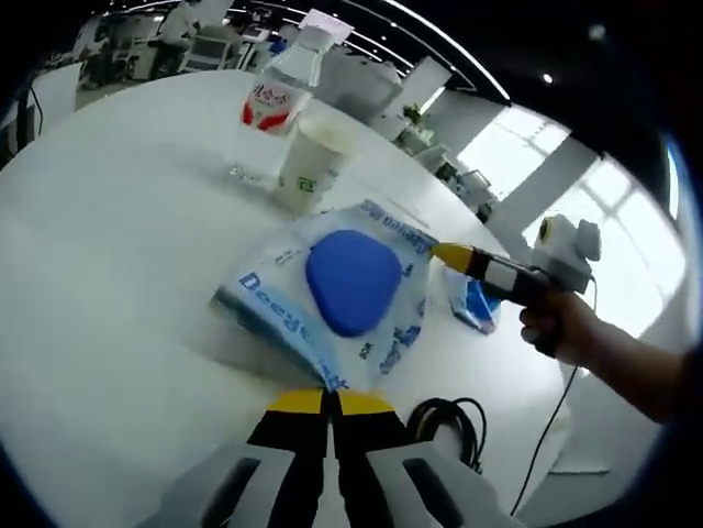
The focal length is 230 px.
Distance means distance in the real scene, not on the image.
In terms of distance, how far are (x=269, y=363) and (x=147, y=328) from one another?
0.296 feet

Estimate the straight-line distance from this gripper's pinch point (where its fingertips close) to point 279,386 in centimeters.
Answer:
4.8

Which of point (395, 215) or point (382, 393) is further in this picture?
point (395, 215)

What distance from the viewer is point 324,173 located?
219 mm

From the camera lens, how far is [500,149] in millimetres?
2359

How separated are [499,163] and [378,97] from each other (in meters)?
2.65

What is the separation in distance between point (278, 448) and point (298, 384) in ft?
0.30

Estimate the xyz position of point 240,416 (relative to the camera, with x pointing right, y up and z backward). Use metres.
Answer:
(-0.063, -0.086, -0.117)

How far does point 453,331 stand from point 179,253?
29.8cm

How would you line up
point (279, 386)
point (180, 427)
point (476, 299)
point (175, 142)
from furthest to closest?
point (476, 299) → point (175, 142) → point (279, 386) → point (180, 427)

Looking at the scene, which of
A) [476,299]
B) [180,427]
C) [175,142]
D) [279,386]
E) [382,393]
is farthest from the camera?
[476,299]

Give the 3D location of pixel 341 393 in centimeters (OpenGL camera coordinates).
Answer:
(0.0, -5.3, -9.9)

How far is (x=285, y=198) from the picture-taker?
23.6 centimetres

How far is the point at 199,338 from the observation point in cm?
13.0

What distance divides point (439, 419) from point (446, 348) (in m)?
0.09

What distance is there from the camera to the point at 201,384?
11.6 cm

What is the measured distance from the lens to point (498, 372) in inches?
10.63

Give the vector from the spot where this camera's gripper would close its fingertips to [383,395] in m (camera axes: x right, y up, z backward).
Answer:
(0.037, -0.045, -0.047)

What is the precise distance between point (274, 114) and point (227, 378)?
227 mm

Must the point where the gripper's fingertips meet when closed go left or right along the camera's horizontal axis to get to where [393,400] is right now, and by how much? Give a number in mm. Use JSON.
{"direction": "right", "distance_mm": 47}

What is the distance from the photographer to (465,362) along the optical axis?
9.53 inches

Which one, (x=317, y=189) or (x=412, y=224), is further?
(x=412, y=224)

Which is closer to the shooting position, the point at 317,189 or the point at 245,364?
the point at 245,364

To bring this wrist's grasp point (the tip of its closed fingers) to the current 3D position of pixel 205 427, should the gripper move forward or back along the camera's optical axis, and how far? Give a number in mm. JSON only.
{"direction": "back", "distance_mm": 22}

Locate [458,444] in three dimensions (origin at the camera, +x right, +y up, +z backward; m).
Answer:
(0.123, -0.174, -0.174)

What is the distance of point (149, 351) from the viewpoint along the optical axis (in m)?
0.11

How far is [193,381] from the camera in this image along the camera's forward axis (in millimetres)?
114
